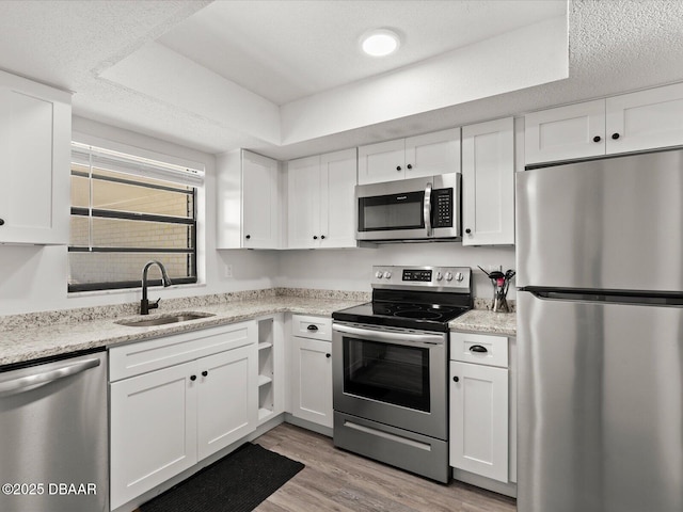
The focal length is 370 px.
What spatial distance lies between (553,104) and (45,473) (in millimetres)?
3085

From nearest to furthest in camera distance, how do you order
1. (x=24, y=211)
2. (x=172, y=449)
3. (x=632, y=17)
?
(x=632, y=17)
(x=24, y=211)
(x=172, y=449)

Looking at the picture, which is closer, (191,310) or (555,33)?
(555,33)

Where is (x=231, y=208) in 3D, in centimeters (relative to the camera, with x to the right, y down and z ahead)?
(-90, -39, 300)

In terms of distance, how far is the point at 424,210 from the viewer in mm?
2533

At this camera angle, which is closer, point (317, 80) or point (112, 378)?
point (112, 378)

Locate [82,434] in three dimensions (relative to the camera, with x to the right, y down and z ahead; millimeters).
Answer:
(-1172, 810, 1672)

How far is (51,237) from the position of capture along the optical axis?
184 centimetres

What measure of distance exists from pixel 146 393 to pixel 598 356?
7.00 ft

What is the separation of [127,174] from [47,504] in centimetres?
196

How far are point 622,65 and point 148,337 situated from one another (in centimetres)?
265

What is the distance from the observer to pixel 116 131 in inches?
97.3

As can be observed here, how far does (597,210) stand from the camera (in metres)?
1.51

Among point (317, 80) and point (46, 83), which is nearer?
point (46, 83)

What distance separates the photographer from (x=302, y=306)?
2.89 metres

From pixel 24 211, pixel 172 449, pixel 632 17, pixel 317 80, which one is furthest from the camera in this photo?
pixel 317 80

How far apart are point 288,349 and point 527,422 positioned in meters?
1.73

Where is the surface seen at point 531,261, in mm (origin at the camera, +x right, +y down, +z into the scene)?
(863, 27, 1671)

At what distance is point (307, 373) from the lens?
9.04 feet

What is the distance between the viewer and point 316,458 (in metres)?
2.42

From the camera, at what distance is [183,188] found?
9.86 feet

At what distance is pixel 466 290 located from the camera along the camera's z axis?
104 inches

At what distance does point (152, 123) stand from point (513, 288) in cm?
264
